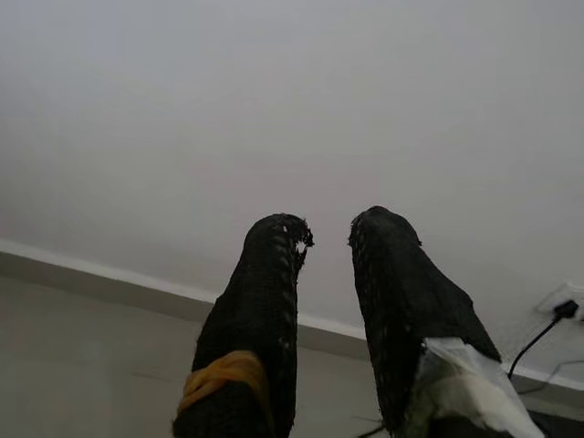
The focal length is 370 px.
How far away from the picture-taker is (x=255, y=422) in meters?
0.08

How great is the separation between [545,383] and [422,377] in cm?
98.8

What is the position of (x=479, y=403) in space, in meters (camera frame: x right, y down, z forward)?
(0.038, 0.039, 0.075)

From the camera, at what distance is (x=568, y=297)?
72.9cm

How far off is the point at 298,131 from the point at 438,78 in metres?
0.19

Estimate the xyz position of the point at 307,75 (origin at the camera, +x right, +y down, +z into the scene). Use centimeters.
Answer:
(1.7, -17.9, 47.9)

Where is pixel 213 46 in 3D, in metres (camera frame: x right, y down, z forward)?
(-0.100, -0.211, 0.465)

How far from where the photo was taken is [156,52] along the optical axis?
47.5 cm

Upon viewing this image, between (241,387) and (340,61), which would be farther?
(340,61)

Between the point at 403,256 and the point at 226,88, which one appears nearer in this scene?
the point at 403,256

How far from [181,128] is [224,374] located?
504 millimetres

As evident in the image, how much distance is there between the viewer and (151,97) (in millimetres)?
513

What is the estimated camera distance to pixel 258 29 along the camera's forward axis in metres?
0.45

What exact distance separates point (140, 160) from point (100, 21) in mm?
197

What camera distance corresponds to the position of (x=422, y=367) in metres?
0.09

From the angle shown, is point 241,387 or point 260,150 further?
point 260,150

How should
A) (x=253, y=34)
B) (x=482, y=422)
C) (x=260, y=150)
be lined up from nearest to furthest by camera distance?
(x=482, y=422) → (x=253, y=34) → (x=260, y=150)

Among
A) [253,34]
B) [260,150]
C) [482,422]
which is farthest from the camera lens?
[260,150]

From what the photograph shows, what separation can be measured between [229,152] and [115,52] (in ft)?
0.64

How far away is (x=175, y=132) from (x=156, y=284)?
351 mm

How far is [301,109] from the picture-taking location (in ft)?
1.67

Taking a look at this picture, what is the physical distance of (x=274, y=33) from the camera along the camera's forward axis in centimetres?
45.1

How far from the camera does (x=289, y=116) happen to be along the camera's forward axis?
51.5 centimetres
